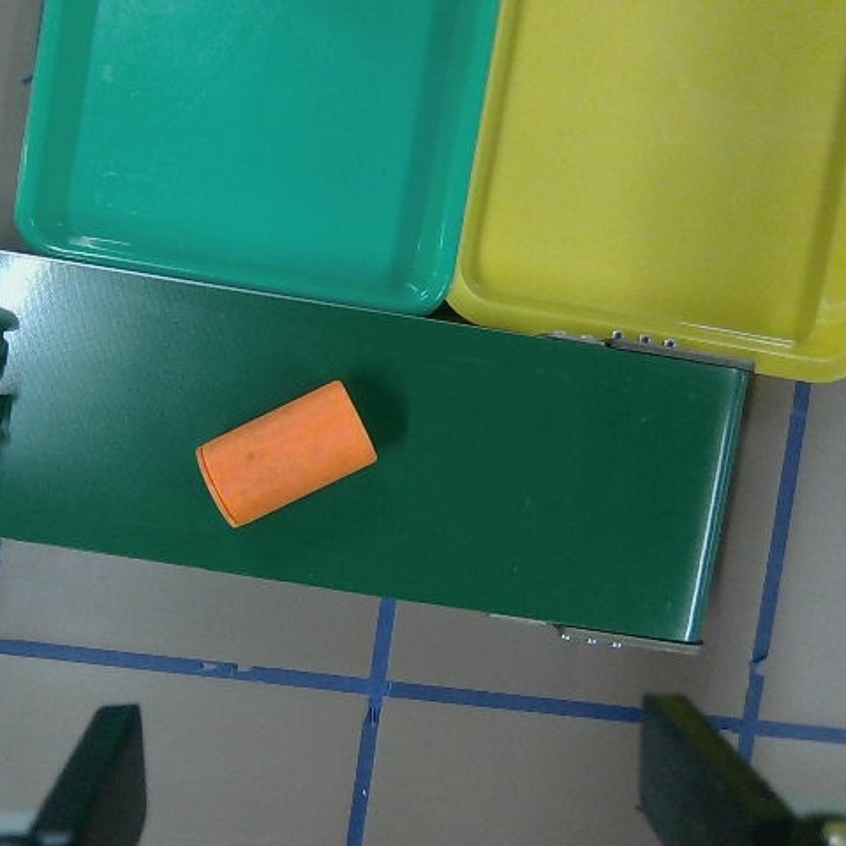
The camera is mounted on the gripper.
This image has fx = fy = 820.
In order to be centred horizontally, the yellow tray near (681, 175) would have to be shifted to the left.
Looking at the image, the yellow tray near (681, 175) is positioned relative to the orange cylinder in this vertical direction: up.
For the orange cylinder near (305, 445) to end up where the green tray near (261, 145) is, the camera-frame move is 2.8 centimetres to the left, 17.5 centimetres up and 8.8 centimetres forward.
